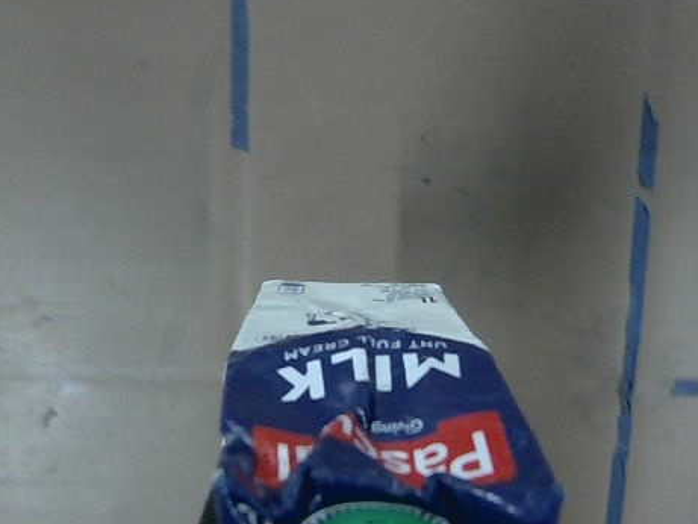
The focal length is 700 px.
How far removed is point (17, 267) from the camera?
1.355ft

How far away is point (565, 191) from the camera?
42.6 cm

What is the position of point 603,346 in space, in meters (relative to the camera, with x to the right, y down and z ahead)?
(0.156, 0.052, 0.440)

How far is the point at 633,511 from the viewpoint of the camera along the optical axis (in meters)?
0.456

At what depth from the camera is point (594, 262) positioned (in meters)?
0.433

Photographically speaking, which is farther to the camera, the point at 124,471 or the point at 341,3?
the point at 124,471

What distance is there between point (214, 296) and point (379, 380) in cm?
27.1

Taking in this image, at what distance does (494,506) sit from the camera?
0.121 m

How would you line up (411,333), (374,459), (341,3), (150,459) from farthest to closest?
(150,459)
(341,3)
(411,333)
(374,459)

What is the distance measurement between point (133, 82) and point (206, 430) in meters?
0.214

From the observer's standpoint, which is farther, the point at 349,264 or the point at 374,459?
the point at 349,264

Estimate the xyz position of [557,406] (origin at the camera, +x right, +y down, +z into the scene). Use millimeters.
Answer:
(130, 90, 444)

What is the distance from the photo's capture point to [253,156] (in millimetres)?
413

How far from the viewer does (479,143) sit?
1.375 feet

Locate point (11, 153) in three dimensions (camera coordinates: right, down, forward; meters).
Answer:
(-0.198, -0.063, 0.404)

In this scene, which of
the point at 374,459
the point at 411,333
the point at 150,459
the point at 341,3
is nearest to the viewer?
the point at 374,459

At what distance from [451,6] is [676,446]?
303 mm

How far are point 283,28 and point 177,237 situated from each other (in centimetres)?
13.6

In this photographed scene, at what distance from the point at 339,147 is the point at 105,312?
17.3 centimetres

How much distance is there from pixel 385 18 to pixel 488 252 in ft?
0.489

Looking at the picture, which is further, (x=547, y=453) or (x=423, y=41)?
(x=547, y=453)

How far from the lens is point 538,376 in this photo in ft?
1.445

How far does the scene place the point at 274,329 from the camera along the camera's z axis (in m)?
0.214
